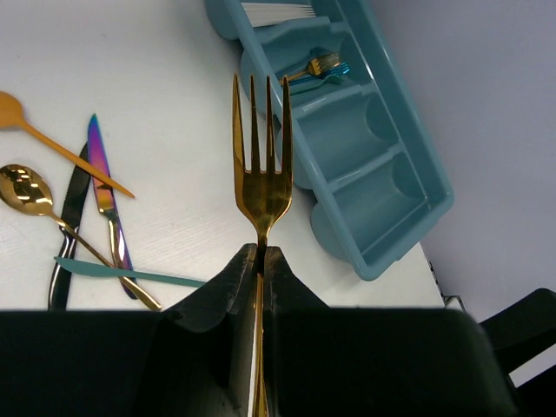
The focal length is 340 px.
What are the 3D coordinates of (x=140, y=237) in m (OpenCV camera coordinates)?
(-0.155, 0.027, 0.392)

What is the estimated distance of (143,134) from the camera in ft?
1.369

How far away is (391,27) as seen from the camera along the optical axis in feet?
2.100

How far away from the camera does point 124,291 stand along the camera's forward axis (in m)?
0.371

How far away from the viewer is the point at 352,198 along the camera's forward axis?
0.583 meters

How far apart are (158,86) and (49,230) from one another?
0.729 ft

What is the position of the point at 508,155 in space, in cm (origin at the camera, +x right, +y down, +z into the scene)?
(39.6, -9.8, 56.7)

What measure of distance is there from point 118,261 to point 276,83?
287 millimetres

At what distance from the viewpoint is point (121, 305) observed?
0.368 metres

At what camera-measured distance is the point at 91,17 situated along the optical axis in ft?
1.343

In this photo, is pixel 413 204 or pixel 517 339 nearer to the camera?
pixel 517 339

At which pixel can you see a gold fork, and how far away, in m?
[261,187], 0.139 m

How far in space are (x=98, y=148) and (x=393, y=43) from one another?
56.4cm

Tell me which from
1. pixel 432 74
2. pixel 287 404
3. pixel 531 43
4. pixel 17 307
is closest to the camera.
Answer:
pixel 287 404

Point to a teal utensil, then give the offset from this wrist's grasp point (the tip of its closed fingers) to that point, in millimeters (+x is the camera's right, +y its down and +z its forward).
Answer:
(330, 78), offset (105, -258, 453)

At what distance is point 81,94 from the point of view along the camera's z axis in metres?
0.386

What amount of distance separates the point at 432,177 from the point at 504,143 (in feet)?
0.405

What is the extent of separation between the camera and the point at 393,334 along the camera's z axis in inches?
1.27

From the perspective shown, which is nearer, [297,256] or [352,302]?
[297,256]
